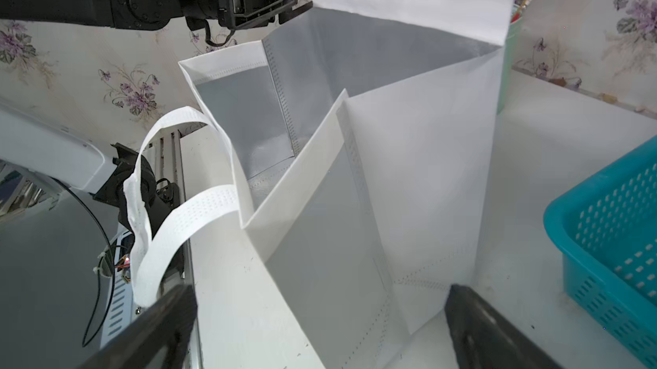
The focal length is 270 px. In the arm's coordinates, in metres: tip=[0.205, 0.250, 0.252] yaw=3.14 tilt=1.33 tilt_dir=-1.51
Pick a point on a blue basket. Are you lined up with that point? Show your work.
Blue basket: pixel (619, 225)
Spot straight below the gripper: below the picture
Error right in the picture ≈ 0.277 m
Error up in the picture ≈ 0.126 m
Picture right, in the arm's axes = (cos(yaw), sin(yaw)) = (cos(3.14), sin(3.14)) = (-1.000, 0.002)
Picture up, in the arm's axes = (-sin(yaw), cos(yaw)) = (-0.002, -1.000)
Move = error right × picture right + error up × picture up = 0.277 × (-1.000, 0.002) + 0.126 × (-0.002, -1.000) = (-0.277, -0.125) m
New position = tip + move = (0.205, 0.250) + (-0.277, -0.125) = (-0.072, 0.125) m
Distance to move = √((-0.277)² + (-0.125)²) = 0.304 m
Lined up (within 0.02 m)? 0.304 ≥ 0.02, so no
